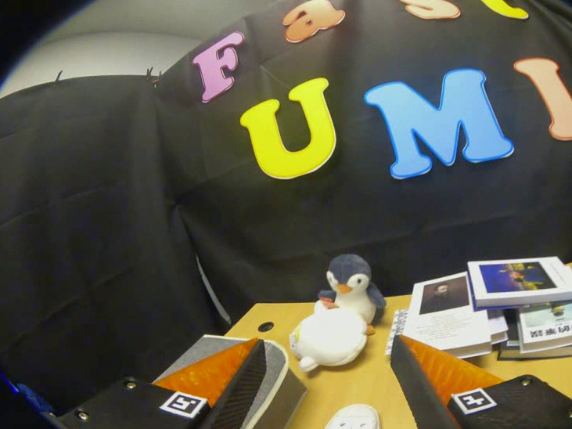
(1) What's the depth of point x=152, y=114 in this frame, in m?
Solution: 1.20 m
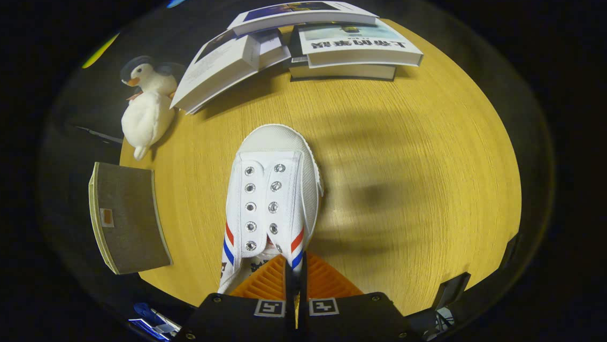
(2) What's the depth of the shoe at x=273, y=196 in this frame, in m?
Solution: 0.13 m
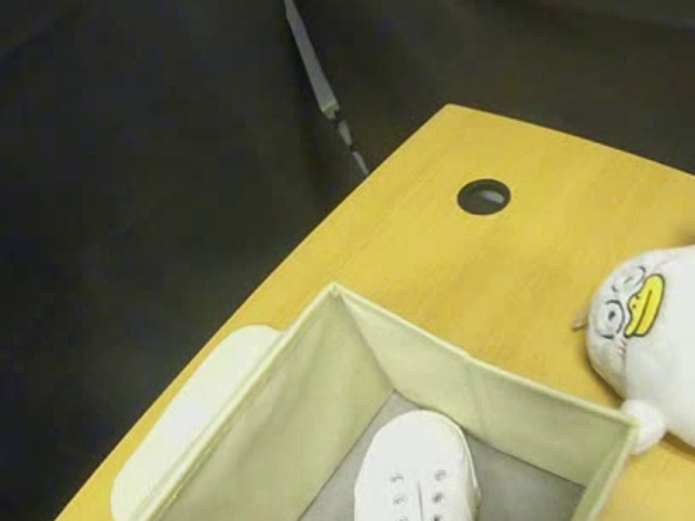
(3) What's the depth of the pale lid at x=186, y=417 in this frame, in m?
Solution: 0.52 m
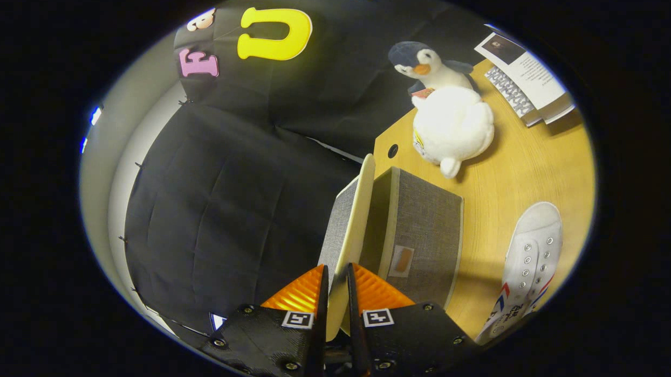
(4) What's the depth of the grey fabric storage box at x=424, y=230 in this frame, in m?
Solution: 0.19 m
